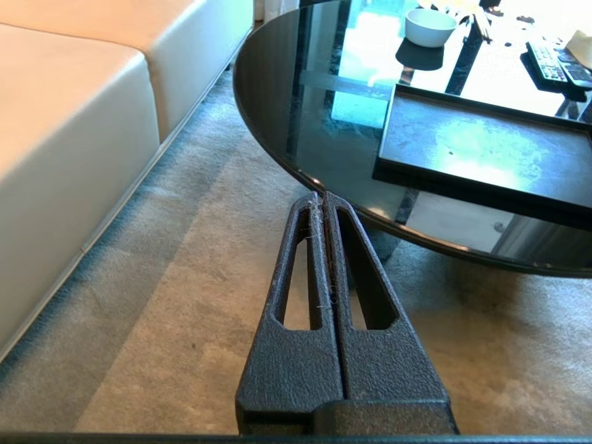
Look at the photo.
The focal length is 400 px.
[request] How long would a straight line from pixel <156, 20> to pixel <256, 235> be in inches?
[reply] Approx. 23.0 inches
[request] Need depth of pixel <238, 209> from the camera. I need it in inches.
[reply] Approx. 44.6 inches
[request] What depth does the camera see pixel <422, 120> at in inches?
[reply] Approx. 27.9 inches
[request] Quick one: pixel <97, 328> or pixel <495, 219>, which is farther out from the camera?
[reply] Pixel <97, 328>
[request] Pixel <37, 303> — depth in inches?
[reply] Approx. 28.2 inches
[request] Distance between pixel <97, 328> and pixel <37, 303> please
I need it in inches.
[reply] Approx. 6.5 inches
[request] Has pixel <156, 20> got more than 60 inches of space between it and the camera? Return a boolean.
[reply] False
